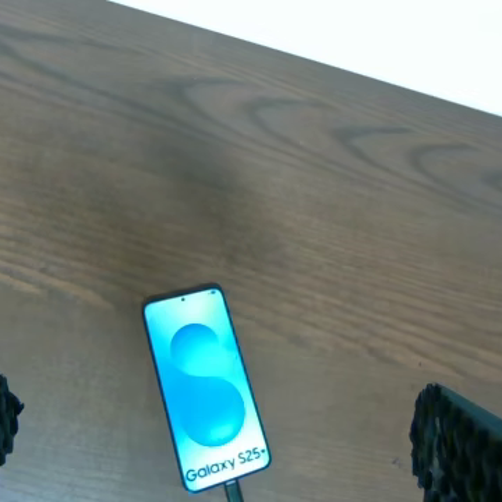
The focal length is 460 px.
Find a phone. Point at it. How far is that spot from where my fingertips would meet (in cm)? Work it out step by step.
Where the fingertips would meet: pixel (209, 412), depth ≈ 9.5 cm
Phone: pixel (215, 424), depth ≈ 37.1 cm
Forward = object depth − fingertip depth = 37.1 − 9.5 = 27.6 cm
Right of the fingertips ≈ 0.2 cm
Down from the fingertips ≈ 10.8 cm
Distance = √(forward² + right² + down²) = √(27.6² + 0.2² + 10.8²) = 29.6 cm
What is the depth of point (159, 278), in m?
0.416
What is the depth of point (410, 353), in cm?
44.1
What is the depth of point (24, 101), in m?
0.452
